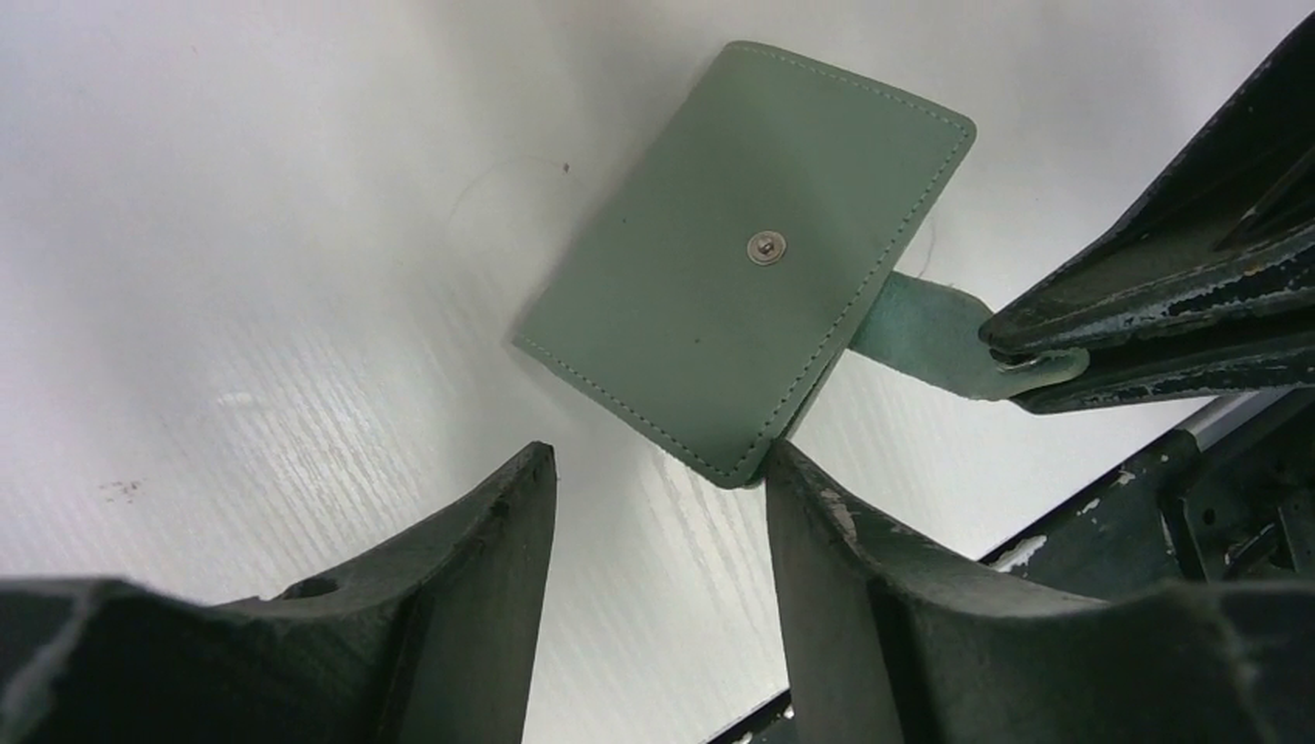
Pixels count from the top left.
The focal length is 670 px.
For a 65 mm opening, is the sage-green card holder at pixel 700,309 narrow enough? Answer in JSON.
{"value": false}
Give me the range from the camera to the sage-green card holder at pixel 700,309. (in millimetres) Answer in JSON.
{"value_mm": 161}
